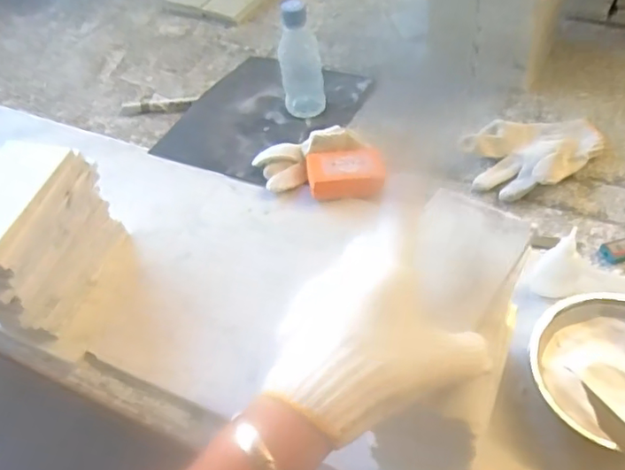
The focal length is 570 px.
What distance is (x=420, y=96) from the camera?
2.757ft

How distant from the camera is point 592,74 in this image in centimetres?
81.7

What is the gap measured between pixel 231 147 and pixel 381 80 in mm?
270

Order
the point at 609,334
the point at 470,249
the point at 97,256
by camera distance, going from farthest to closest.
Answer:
the point at 97,256 > the point at 609,334 > the point at 470,249

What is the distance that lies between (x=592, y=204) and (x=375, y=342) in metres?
0.48

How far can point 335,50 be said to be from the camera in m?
0.93

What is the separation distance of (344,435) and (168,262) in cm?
41.4

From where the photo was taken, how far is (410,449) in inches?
18.15

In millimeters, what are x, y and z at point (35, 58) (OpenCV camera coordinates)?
(-466, -296, 986)

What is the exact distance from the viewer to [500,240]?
383 mm

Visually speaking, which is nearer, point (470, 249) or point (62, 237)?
point (470, 249)

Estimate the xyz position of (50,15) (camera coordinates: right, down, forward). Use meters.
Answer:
(-0.483, -0.403, 1.078)

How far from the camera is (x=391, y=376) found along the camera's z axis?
0.29 meters

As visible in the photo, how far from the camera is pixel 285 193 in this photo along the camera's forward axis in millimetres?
711

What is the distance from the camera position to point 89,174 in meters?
0.61

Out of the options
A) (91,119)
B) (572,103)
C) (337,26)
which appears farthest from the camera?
(337,26)

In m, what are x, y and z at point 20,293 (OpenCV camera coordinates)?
(-0.274, 0.055, 0.540)

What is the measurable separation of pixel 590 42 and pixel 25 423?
1.40 m

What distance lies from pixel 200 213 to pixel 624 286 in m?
0.48

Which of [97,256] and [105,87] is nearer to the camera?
[97,256]

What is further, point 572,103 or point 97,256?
point 572,103

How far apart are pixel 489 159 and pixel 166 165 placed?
422mm

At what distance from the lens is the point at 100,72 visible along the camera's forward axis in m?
0.95
